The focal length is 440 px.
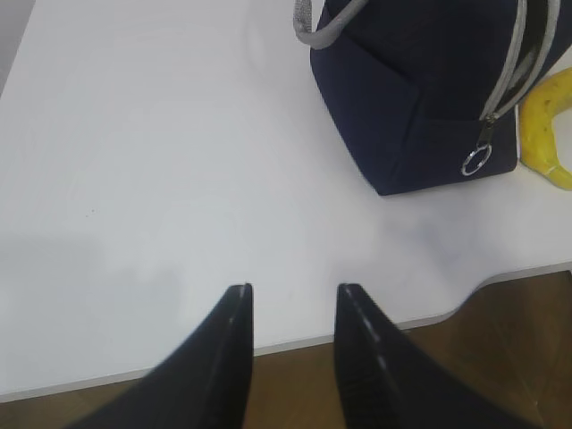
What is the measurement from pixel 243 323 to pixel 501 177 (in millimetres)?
410

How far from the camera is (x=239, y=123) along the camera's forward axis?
1.634 ft

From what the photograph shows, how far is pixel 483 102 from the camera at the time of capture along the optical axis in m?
0.32

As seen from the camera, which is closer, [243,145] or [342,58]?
[342,58]

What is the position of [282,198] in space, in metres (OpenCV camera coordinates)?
(-0.003, -0.001, 0.433)

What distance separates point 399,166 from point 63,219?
0.32 m

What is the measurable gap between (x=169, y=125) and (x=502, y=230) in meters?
0.36

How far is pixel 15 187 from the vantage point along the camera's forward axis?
1.464 feet

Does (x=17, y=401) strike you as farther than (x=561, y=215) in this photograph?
No

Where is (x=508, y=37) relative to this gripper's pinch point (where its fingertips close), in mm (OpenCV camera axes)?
(138, -135, 161)

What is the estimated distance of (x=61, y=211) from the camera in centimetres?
42.8

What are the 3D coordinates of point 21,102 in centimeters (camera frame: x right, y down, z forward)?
(-31.3, -11.5, 52.4)

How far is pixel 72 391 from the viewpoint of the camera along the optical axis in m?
0.34

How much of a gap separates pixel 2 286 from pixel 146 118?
0.733 feet

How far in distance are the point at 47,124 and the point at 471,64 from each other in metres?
0.44

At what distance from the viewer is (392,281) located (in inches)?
14.82

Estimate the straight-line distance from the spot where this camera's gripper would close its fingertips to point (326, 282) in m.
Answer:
0.26

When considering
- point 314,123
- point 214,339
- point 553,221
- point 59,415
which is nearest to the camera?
point 214,339

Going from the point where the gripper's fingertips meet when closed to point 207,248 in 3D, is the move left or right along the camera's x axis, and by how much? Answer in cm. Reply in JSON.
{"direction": "left", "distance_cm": 7.4}

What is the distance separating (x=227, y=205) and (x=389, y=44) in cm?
20.9

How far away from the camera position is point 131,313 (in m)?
0.37

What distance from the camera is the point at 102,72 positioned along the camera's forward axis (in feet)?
1.81

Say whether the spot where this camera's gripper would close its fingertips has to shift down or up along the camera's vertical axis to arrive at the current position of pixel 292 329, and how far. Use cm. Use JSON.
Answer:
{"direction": "down", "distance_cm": 7.3}

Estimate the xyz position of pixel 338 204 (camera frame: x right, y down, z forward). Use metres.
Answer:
(0.051, 0.005, 0.427)

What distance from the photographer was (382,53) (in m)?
0.32

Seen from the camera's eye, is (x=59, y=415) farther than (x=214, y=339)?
Yes

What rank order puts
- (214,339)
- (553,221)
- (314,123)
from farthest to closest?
(314,123) > (553,221) > (214,339)
